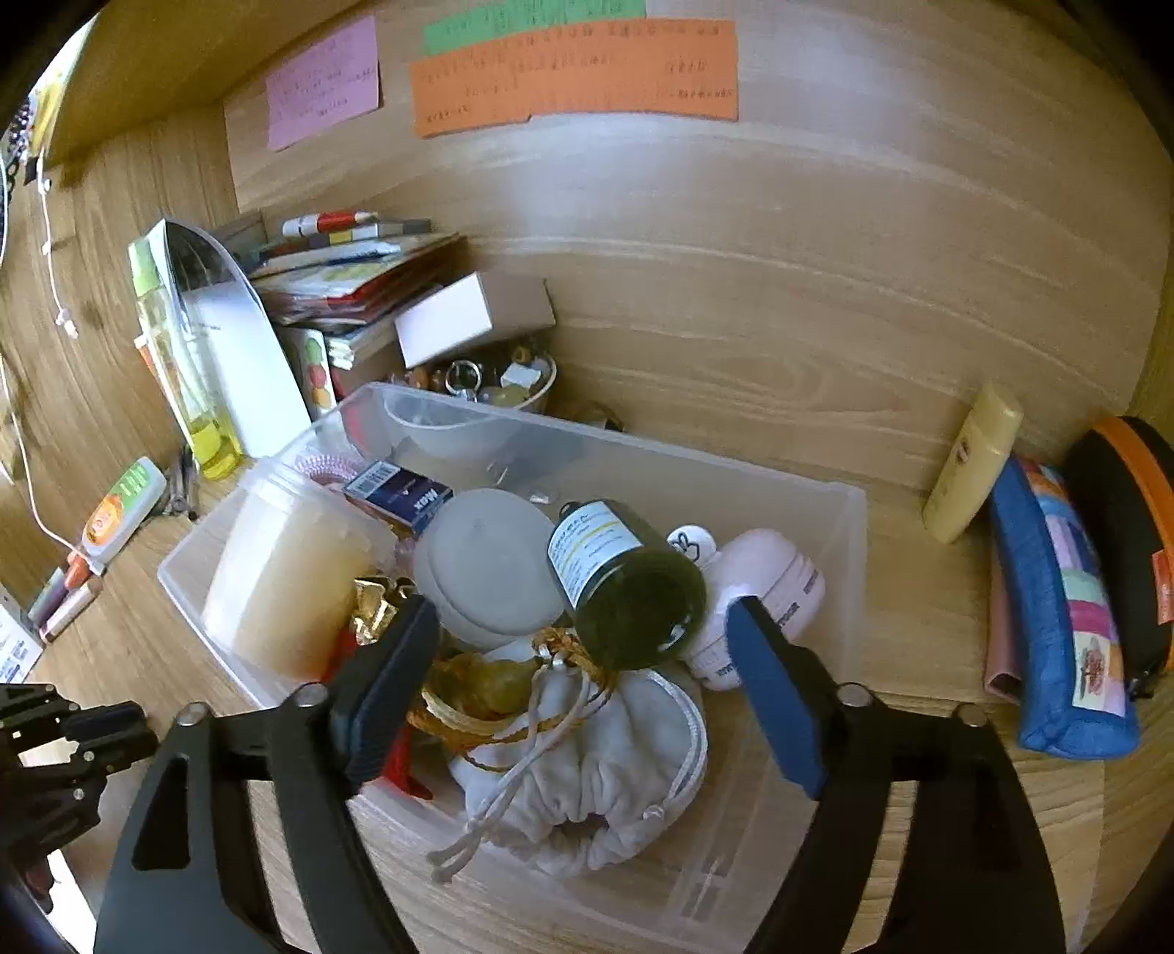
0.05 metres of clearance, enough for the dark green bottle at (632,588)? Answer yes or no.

yes

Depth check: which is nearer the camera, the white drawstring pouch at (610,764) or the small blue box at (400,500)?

white drawstring pouch

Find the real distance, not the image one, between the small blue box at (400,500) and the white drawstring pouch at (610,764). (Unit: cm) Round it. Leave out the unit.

13

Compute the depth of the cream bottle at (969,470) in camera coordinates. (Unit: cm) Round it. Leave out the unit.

19

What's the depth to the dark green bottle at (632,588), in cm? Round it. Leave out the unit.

13

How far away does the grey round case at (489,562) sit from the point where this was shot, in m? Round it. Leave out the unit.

0.17

